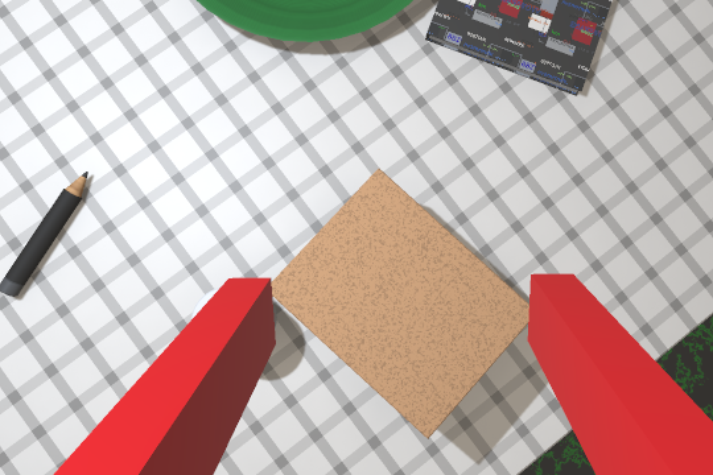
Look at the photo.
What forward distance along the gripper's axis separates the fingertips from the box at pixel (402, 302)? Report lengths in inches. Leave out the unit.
7.0
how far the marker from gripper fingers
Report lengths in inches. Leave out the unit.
13.9
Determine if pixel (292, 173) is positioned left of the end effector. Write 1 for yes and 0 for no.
1
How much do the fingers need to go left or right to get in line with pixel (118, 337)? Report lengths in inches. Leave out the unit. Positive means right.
-8.1
